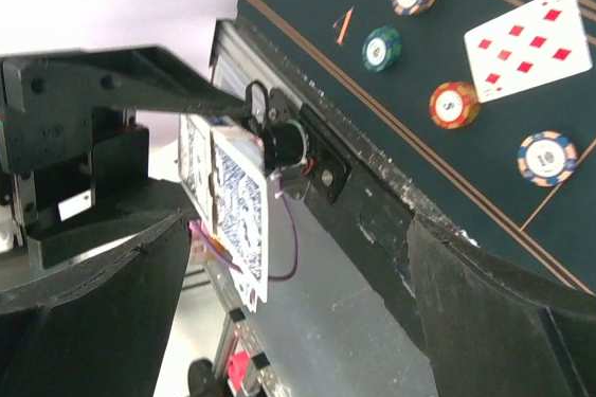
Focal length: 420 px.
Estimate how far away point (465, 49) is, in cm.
36.7
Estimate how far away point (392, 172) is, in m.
0.47
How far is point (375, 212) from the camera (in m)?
0.50
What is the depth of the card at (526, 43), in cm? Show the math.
Physical size ≈ 8.8 cm
Edge pixels: (469, 61), (582, 26)
Size in pixels = √((582 - 469)² + (61 - 26)²) = 118 px
Distance = focal length × physical size / size in pixels = 420 × 8.8 / 118 = 31.3 cm
